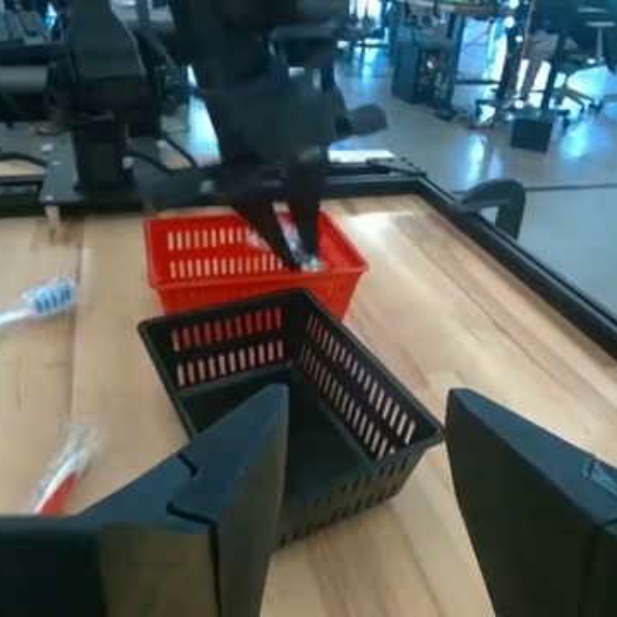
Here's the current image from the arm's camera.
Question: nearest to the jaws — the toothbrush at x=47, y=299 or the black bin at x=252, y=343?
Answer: The black bin is closer.

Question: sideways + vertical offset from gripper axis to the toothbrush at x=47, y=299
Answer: Move the gripper 21.5 cm left and 7.8 cm down.

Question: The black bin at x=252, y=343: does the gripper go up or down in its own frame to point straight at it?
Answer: In the gripper's frame, pointing straight at the black bin at x=252, y=343 requires the gripper to move down.

